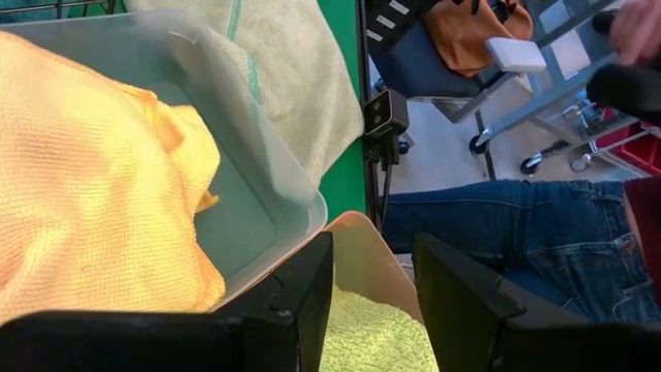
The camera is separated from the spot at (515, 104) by 244 cm.
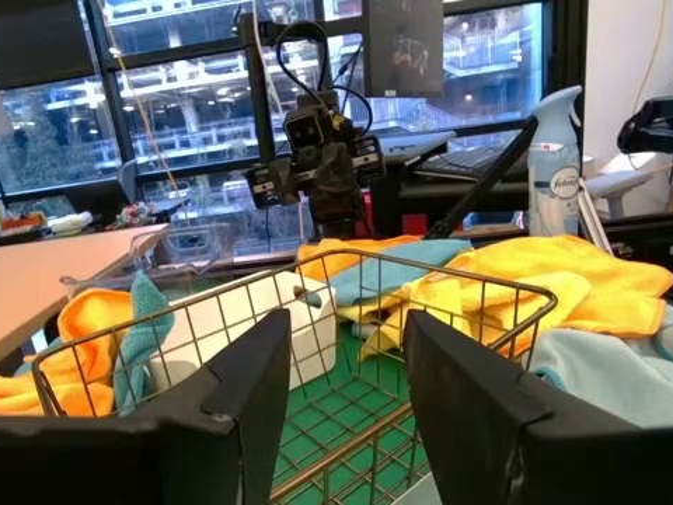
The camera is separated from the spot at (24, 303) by 73 cm.
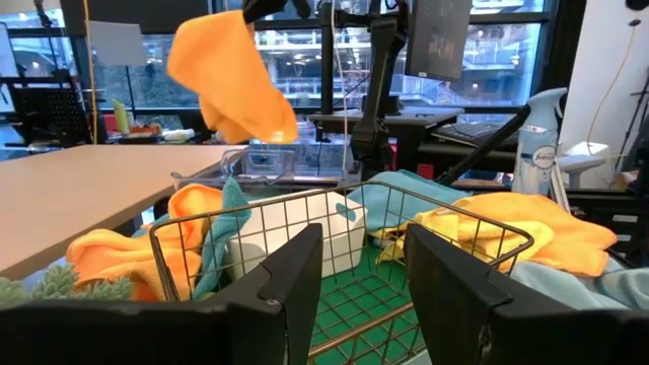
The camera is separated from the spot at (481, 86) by 295 cm.
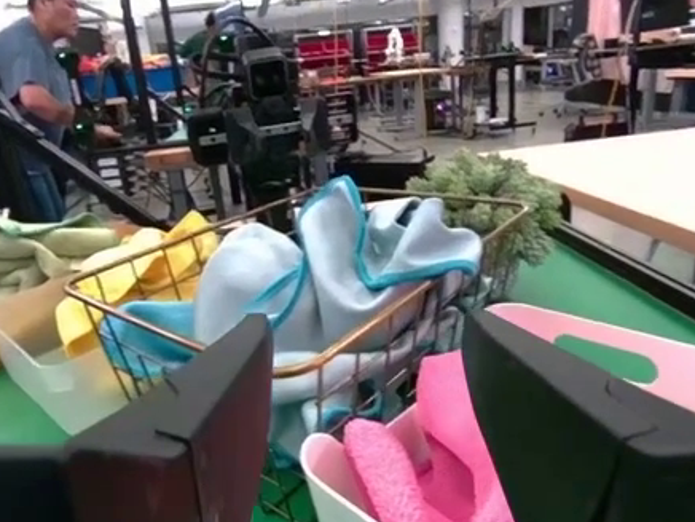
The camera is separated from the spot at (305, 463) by 22 cm.
